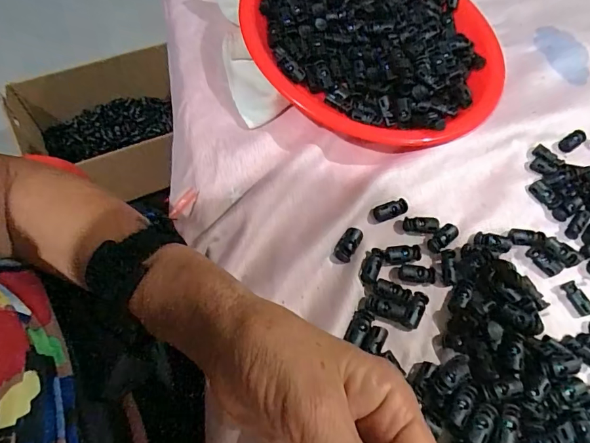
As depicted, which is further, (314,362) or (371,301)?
(371,301)

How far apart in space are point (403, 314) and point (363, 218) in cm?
8.3

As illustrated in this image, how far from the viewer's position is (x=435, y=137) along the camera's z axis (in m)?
0.358

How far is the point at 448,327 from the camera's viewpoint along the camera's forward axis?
303mm

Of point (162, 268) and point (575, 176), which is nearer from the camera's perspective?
point (162, 268)

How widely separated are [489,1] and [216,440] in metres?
0.523

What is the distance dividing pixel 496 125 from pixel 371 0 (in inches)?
6.88

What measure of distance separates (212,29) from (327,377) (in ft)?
1.231

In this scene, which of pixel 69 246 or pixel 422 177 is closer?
pixel 69 246

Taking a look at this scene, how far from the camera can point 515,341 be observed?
29.0 cm

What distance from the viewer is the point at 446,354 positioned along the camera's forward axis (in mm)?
296

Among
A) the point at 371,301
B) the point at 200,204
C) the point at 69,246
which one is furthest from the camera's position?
the point at 200,204

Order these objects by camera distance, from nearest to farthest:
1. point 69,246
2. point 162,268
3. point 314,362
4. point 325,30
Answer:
1. point 314,362
2. point 162,268
3. point 69,246
4. point 325,30

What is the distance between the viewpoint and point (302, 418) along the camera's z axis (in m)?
0.163

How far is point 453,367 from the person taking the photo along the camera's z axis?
0.922ft

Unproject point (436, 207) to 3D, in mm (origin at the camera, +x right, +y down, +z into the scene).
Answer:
(121, -12, 353)

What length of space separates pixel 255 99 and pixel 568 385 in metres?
0.324

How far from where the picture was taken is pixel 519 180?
36.9 cm

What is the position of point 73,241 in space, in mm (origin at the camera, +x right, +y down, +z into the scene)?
(-136, 12, 255)

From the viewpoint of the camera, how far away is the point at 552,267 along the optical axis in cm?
32.7

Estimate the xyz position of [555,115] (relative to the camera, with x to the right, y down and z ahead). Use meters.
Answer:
(0.252, -0.103, 0.400)

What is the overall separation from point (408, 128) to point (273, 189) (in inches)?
5.20

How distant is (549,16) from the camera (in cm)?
46.6
